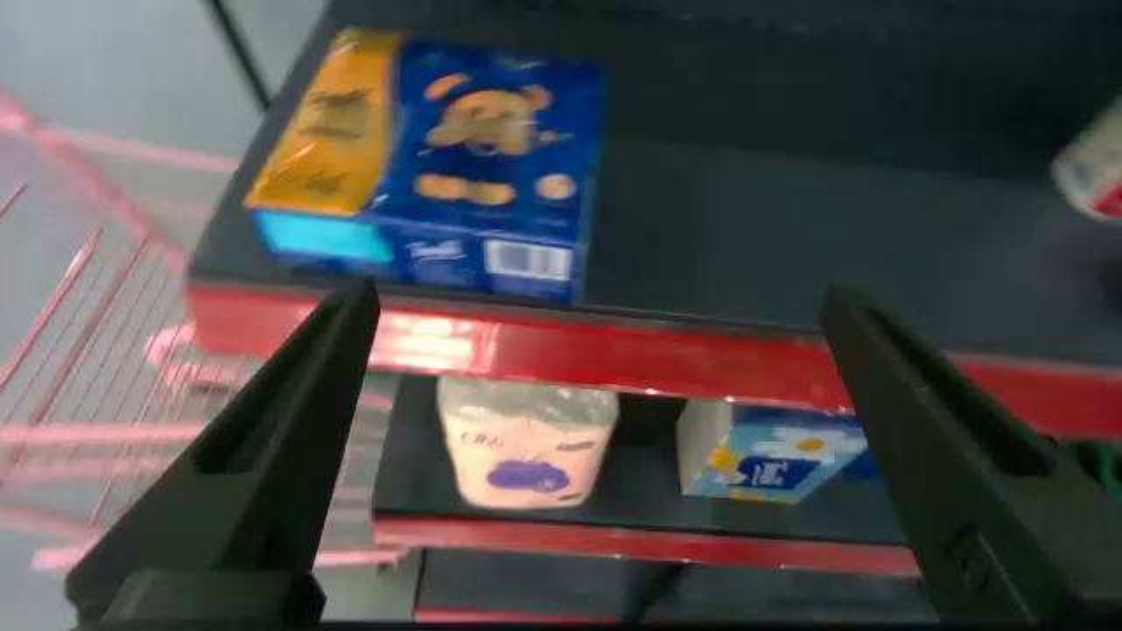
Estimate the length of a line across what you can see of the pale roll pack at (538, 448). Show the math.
Physical span ≈ 16.0 cm
Endpoints: (446, 440), (603, 454)
Span in pixels = √((603 - 446)² + (454 - 440)²) = 158 px
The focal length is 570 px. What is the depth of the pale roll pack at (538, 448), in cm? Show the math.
Distance = focal length · physical span / span in pixels = 570 · 16.0 / 158 = 57.7 cm
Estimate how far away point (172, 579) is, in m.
0.063
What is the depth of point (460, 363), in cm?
33.3
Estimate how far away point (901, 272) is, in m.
0.346
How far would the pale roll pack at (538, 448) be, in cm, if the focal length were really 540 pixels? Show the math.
Distance = focal length · physical span / span in pixels = 540 · 16.0 / 158 = 54.7 cm
